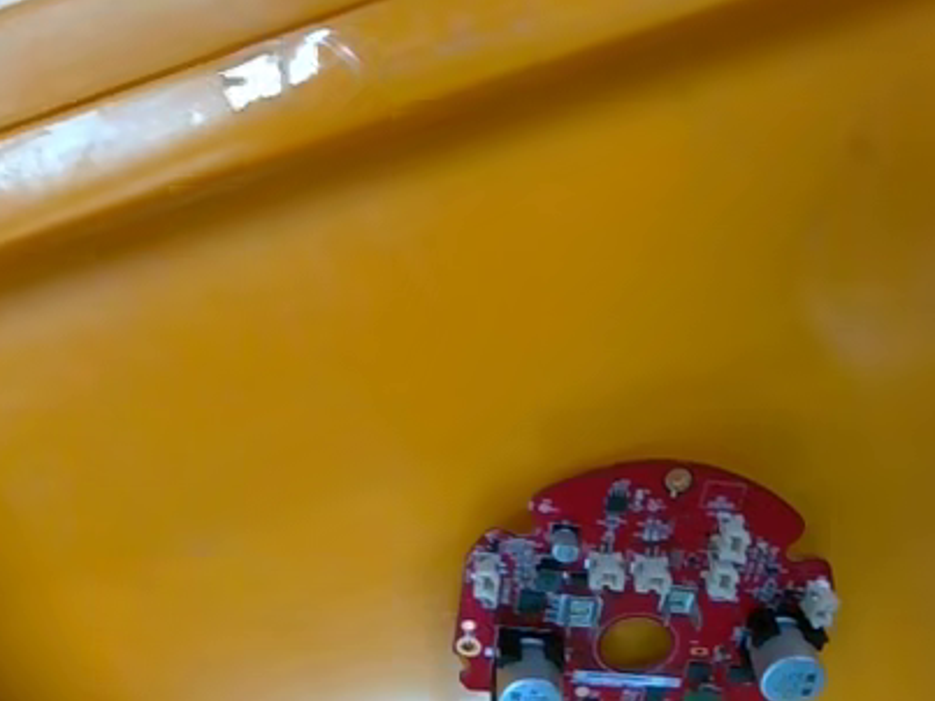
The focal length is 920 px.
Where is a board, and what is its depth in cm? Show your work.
Pixel: (636, 609)
Edge pixels: (468, 560), (823, 651)
Size in pixels = sqrt((823 - 468)**2 + (651 - 560)**2) = 366 px
True size ~ 8.8 cm
Depth = focal length * true size / size in pixels = 920 * 8.8 / 366 = 22.1 cm
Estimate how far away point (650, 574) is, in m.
0.213
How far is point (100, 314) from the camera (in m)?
0.209
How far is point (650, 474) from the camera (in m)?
0.211
